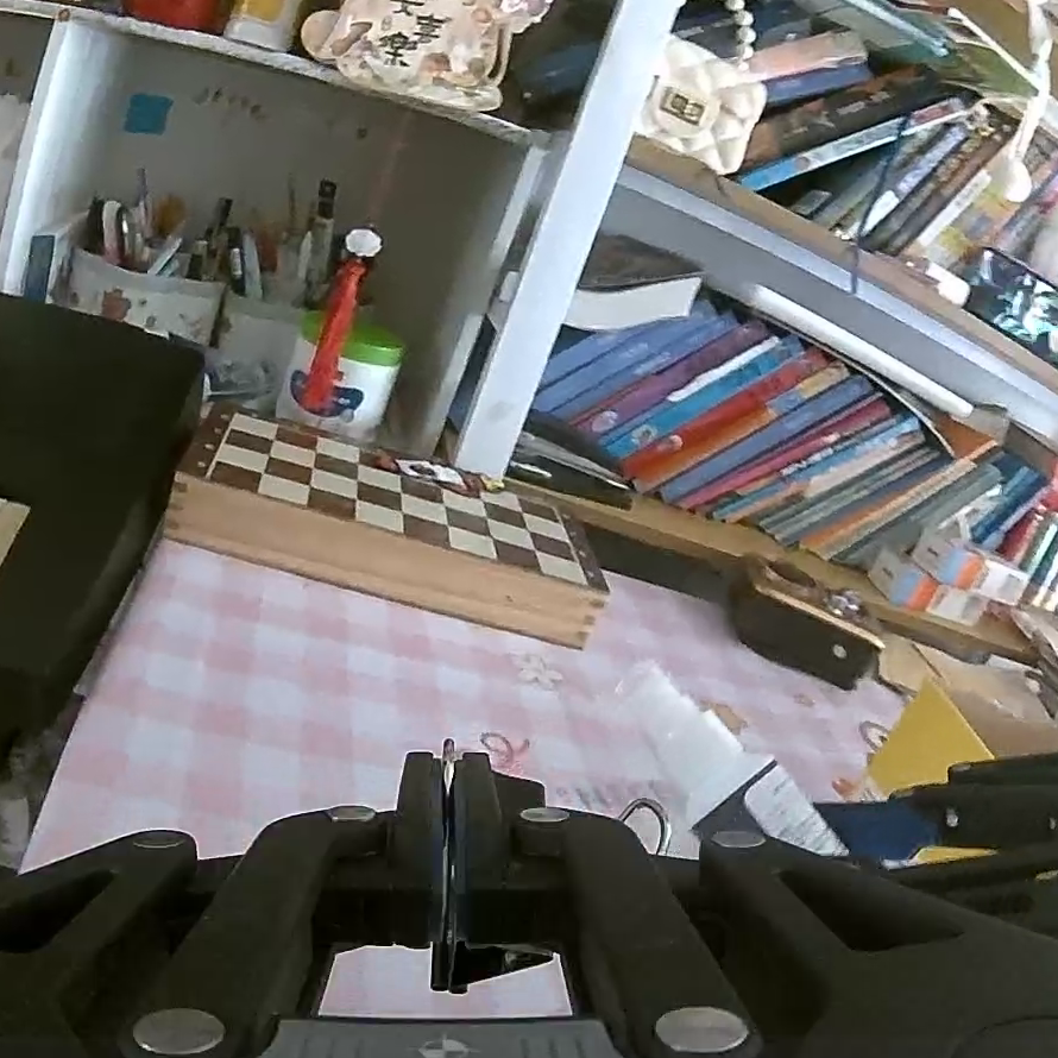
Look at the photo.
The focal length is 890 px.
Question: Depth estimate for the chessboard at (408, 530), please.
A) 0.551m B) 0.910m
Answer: A

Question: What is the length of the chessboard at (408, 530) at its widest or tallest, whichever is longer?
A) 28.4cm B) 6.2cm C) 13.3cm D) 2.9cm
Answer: A

